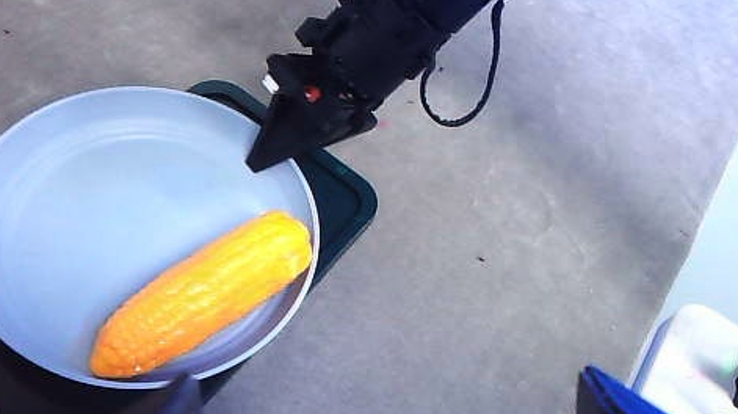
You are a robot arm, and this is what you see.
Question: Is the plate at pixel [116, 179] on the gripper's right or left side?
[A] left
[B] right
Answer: [A]

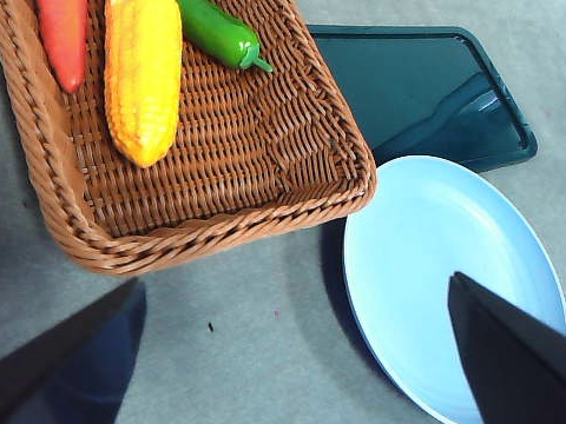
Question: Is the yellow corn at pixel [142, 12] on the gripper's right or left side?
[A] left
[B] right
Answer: [A]

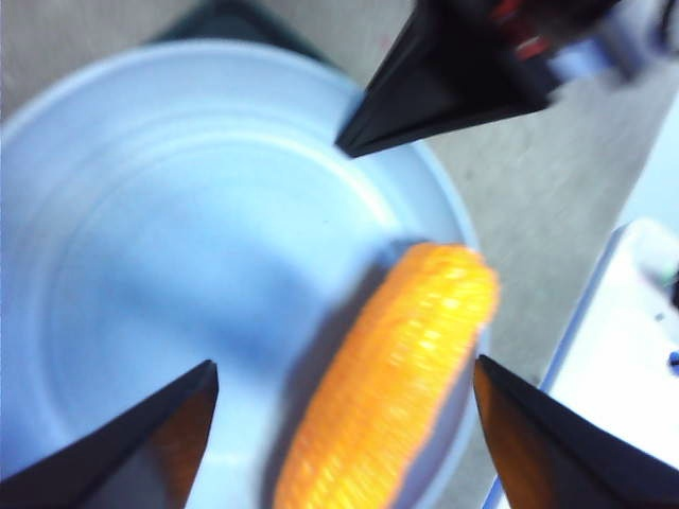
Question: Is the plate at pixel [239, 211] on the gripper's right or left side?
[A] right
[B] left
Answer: [B]

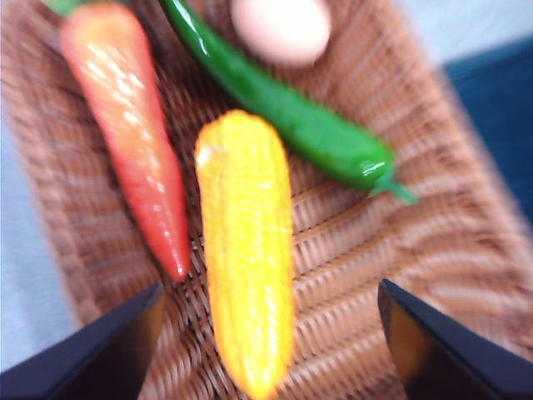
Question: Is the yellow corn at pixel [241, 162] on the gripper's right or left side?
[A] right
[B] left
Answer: [B]

